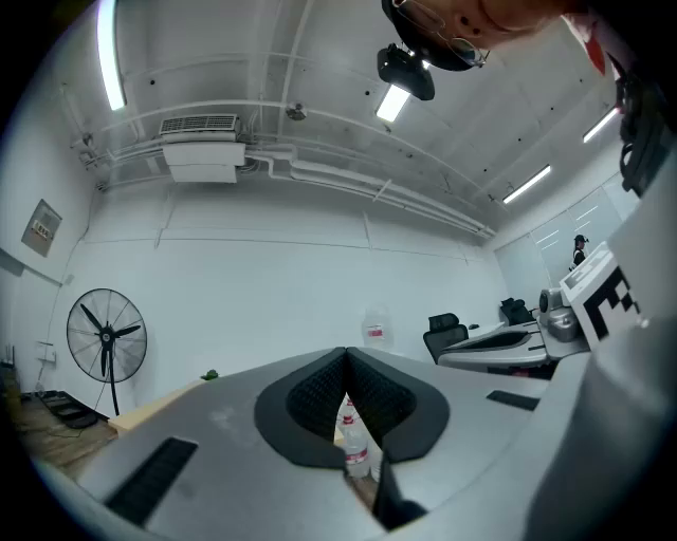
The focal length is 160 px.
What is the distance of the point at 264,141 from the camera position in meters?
1.40

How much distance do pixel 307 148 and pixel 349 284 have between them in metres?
1.66

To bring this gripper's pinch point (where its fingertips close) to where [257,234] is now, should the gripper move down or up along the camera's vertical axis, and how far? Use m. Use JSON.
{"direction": "up", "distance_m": 0.438}

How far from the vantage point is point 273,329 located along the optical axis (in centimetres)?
131.7

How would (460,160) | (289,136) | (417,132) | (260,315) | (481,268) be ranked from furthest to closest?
(481,268), (460,160), (417,132), (289,136), (260,315)

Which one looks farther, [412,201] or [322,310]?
[412,201]

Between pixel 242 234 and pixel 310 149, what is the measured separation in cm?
124.0

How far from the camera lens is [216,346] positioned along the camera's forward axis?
3.547 feet

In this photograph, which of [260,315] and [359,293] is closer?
[260,315]

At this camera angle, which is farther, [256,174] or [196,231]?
[256,174]

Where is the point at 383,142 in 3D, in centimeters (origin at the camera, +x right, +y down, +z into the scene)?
(67.7, -203.3, 210.6)

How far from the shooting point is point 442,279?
2.39 meters

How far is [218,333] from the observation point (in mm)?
1128

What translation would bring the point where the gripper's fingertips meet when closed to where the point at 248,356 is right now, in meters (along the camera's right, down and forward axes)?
(-0.797, 0.691, 1.040)

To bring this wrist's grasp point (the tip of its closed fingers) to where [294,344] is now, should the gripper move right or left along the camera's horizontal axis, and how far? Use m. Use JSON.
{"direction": "left", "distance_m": 0.423}

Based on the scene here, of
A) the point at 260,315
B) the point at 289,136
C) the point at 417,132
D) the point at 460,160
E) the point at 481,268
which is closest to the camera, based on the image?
the point at 260,315

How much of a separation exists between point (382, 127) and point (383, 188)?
0.72 metres

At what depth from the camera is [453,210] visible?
229.4 cm

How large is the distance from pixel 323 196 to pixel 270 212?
0.80 m

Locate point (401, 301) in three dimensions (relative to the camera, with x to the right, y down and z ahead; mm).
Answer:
(761, 408, 1921)

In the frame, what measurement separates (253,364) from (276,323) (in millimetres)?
407

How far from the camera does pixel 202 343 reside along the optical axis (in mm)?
1039

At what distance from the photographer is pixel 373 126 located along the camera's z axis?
1397mm

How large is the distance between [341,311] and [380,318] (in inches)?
15.79

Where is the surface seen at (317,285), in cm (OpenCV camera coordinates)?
(-23.6, 17.0, 162.3)

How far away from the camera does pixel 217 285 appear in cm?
126.7

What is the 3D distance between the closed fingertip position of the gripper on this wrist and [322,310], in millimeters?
1485
